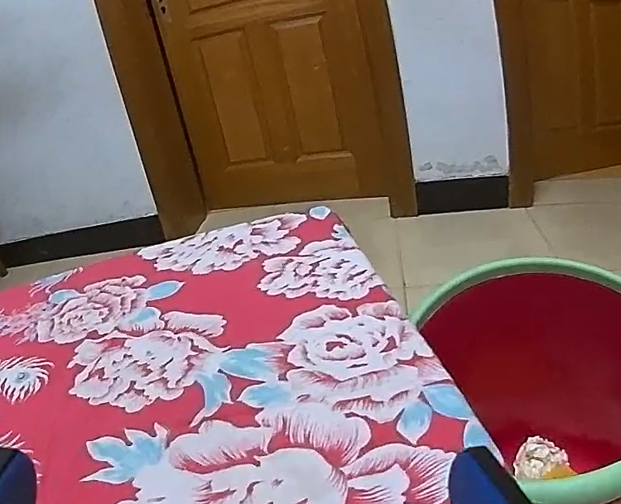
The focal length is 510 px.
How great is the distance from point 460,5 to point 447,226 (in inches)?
30.17

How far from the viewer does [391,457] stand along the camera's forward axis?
251 millimetres

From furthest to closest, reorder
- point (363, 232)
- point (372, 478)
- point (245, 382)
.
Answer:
1. point (363, 232)
2. point (245, 382)
3. point (372, 478)

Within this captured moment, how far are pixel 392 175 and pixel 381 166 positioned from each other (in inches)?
8.02

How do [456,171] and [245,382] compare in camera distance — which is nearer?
[245,382]

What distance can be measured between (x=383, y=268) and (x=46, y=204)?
145.1 centimetres

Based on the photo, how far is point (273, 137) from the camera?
2041 millimetres

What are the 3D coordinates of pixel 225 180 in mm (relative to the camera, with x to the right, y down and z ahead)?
(-359, -309, 2156)

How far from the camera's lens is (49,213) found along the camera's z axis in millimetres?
2013

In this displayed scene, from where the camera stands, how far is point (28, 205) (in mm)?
1997

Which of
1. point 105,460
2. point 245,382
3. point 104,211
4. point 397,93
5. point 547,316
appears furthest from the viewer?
point 104,211

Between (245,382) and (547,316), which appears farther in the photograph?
(547,316)

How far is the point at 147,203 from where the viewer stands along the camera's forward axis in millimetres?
1964

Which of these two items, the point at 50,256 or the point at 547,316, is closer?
the point at 547,316

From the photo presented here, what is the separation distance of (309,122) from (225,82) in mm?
372

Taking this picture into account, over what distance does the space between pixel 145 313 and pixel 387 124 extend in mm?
1444

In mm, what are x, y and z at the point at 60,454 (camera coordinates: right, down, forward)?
(-162, 132, 285)

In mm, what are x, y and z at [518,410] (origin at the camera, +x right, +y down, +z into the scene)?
(228, 163, 496)

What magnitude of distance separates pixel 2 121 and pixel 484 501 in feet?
7.401

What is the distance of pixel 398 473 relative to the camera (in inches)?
9.47

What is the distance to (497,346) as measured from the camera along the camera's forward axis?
1.515ft

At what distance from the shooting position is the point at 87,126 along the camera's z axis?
71.41 inches

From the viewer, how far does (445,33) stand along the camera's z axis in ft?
5.090
